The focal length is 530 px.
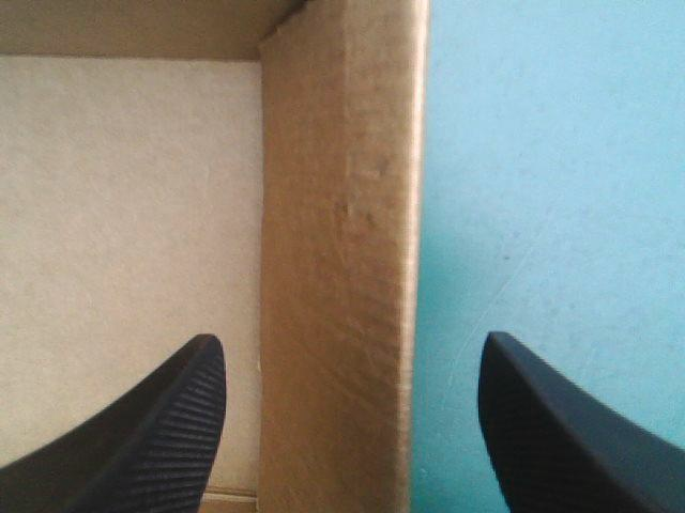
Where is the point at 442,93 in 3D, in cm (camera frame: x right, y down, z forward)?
(3.8, -5.2, 19.9)

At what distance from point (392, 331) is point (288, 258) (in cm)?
6.9

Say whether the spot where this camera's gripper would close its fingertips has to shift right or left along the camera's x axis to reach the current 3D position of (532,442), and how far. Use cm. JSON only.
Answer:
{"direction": "right", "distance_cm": 3.2}

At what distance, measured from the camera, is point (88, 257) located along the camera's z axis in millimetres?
212

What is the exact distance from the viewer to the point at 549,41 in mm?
194

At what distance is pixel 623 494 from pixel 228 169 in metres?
0.171

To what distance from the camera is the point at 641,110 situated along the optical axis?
0.195 m

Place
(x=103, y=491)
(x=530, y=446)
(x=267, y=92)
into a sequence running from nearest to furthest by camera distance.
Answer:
(x=103, y=491)
(x=530, y=446)
(x=267, y=92)

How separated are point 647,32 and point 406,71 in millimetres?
140

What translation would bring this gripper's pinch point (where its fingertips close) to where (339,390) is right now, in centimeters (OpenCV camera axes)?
(-0.2, 0.8, 1.0)

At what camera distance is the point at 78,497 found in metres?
0.062

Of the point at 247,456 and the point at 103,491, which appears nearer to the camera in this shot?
the point at 103,491

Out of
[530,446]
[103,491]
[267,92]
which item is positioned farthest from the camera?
[267,92]

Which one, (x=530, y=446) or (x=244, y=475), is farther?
(x=244, y=475)

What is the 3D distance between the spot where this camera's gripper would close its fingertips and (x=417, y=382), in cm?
10.0

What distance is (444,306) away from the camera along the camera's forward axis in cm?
21.0

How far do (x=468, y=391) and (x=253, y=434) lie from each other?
89 mm

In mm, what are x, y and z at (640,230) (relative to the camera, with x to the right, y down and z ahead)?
(113, -1, 201)

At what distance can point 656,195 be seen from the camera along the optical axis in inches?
7.83

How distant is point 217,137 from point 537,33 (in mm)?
125

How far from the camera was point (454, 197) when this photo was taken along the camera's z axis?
20.4 centimetres

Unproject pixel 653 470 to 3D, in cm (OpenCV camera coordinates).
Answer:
(4.0, 3.0, 6.8)

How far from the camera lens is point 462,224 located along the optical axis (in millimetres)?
206

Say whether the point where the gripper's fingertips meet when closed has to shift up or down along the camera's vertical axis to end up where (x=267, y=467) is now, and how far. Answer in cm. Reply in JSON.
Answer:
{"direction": "down", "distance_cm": 5.8}

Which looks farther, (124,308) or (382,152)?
(124,308)

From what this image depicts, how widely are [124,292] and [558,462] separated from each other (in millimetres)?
178

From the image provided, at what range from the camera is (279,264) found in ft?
0.586
